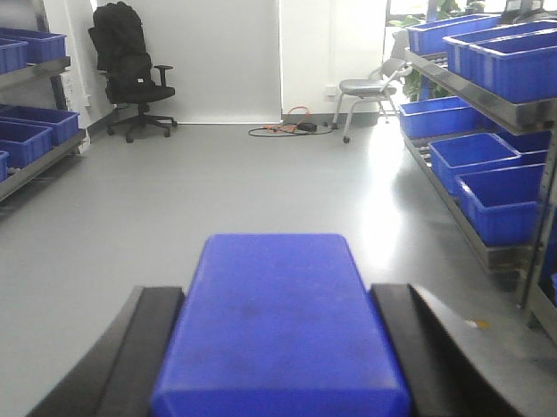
### I want to know how far the point at x=444, y=184 is from the camera.
(A) 2.09 meters (B) 1.36 meters (C) 3.20 meters (D) 0.89 meters
(A) 2.09 meters

### I want to know how far the point at x=399, y=175 is from the camera.
(A) 2.82 meters (B) 5.59 meters (C) 1.42 meters
(A) 2.82 meters

### How far is the point at x=368, y=92 from me, looking through this camera?
(A) 11.05 meters (B) 3.43 meters (C) 7.48 meters (D) 5.07 meters
(B) 3.43 meters

### Roughly how far is the point at x=444, y=184 from the point at x=150, y=269 in the actual scene?
(A) 0.67 meters (B) 0.97 meters (C) 1.40 meters
(C) 1.40 meters

### Need to know the nearer one: the point at x=150, y=269 or the point at x=369, y=81.
(A) the point at x=369, y=81 (B) the point at x=150, y=269
(B) the point at x=150, y=269

### Less than 2 meters between the lens and the point at x=92, y=193?
(A) No (B) Yes
(A) No

### please estimate depth for the point at x=42, y=39
(A) 11.02 meters (B) 1.41 meters (C) 5.55 meters (D) 2.79 meters
(D) 2.79 meters

### Kindly provide the distance between the point at x=399, y=175 and the point at x=42, y=39.
(A) 2.43 meters (B) 0.74 meters (C) 1.63 meters (D) 1.10 meters
(A) 2.43 meters

